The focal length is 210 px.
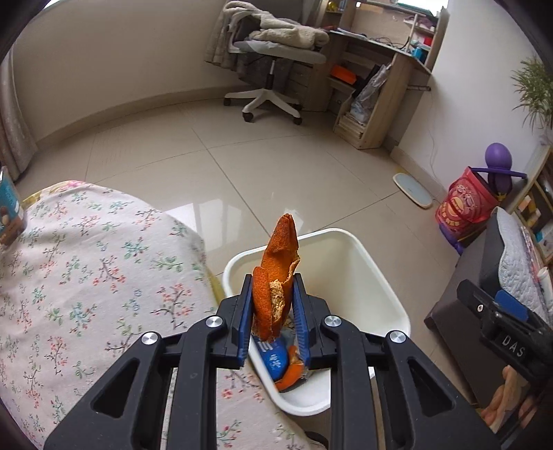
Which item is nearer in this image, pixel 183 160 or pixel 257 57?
pixel 183 160

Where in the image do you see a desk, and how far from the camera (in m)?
[380, 87], 0.886 m

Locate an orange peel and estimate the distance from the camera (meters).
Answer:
(278,273), 0.115 meters

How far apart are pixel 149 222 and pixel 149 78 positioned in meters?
1.376

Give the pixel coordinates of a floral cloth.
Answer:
(86,277)

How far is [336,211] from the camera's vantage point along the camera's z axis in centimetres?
78.6

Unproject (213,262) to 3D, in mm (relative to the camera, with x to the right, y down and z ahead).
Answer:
(-162, 90, 564)

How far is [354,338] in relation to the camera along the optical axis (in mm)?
67

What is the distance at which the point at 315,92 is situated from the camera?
4.614 ft

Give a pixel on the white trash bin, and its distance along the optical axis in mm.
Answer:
(363, 253), 318 mm

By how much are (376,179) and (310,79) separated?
3.063ft

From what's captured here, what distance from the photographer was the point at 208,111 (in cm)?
119.5

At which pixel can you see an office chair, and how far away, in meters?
(273,69), 1.107 meters

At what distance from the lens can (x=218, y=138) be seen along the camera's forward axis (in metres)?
0.984

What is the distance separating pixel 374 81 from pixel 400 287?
3.464 ft

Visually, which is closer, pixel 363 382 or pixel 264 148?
pixel 363 382

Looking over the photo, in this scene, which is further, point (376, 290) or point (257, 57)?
point (257, 57)

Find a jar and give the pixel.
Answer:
(9, 211)

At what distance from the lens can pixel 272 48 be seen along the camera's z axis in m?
0.782

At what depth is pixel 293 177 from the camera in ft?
2.861

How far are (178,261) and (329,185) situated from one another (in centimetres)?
76.2

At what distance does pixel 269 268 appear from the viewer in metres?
0.119

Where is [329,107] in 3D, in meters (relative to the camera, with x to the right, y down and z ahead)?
(0.498, -1.048, 1.581)
